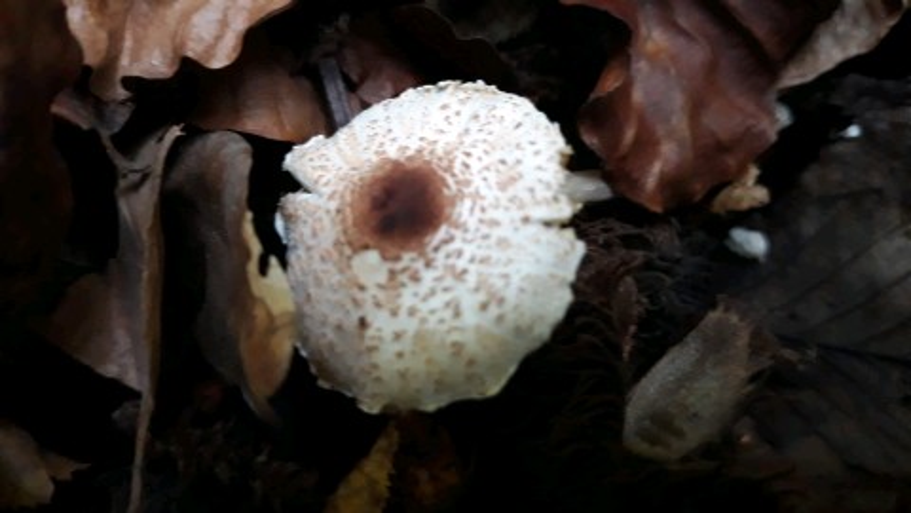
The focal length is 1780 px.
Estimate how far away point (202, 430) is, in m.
0.223
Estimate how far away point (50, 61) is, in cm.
21.2
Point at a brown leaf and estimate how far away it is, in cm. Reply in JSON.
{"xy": [226, 268], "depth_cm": 21.5}
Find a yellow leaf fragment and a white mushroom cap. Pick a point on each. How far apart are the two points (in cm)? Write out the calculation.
Yellow leaf fragment: pixel (266, 323), depth ~ 20.4 cm
White mushroom cap: pixel (429, 246), depth ~ 21.0 cm
Offset in the image plane ~ 2.1 cm
Depth offset = 21.0 - 20.4 = 0.6 cm
Total distance = sqrt(offset in the image plane**2 + depth offset**2) = sqrt(2.1**2 + 0.6**2) = 2.2 cm
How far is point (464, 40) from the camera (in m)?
0.232
